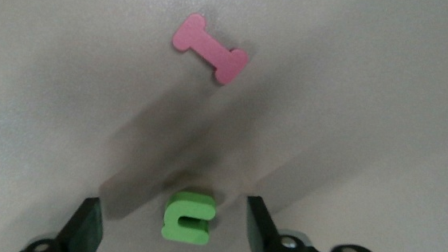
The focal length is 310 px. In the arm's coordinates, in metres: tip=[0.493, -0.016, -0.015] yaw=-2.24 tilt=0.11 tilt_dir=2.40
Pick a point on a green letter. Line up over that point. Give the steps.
Green letter: at (189, 218)
Where the gripper would land: (174, 206)
Error right in the picture ≈ 0.007 m
Error up in the picture ≈ -0.003 m
Picture right, in the arm's axes = (cos(yaw), sin(yaw)) = (cos(-2.24), sin(-2.24)) = (-0.620, -0.784)
Picture up, in the arm's axes = (-sin(yaw), cos(yaw)) = (0.784, -0.620)
Move = error right × picture right + error up × picture up = 0.007 × (-0.620, -0.784) + (-0.003) × (0.784, -0.620) = (-0.007, -0.004) m
Target = tip + move = (0.493, -0.016) + (-0.007, -0.004) = (0.486, -0.020) m
Distance to move = √((-0.007)² + (-0.004)²) = 0.008 m
Lined up before the move (within 0.02 m)? 0.008 < 0.02, so yes
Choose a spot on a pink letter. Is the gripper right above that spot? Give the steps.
Pink letter: at (209, 48)
Where the gripper would land: (174, 206)
Error right in the picture ≈ 0.018 m
Error up in the picture ≈ 0.083 m
Picture right, in the arm's axes = (cos(yaw), sin(yaw)) = (cos(-2.24), sin(-2.24)) = (-0.620, -0.784)
Picture up, in the arm's axes = (-sin(yaw), cos(yaw)) = (0.784, -0.620)
Move = error right × picture right + error up × picture up = 0.018 × (-0.620, -0.784) + 0.083 × (0.784, -0.620) = (0.054, -0.066) m
Target = tip + move = (0.493, -0.016) + (0.054, -0.066) = (0.547, -0.082) m
Distance to move = √(0.054² + (-0.066)²) = 0.085 m
Lined up (within 0.02 m)? 0.085 ≥ 0.02, so no
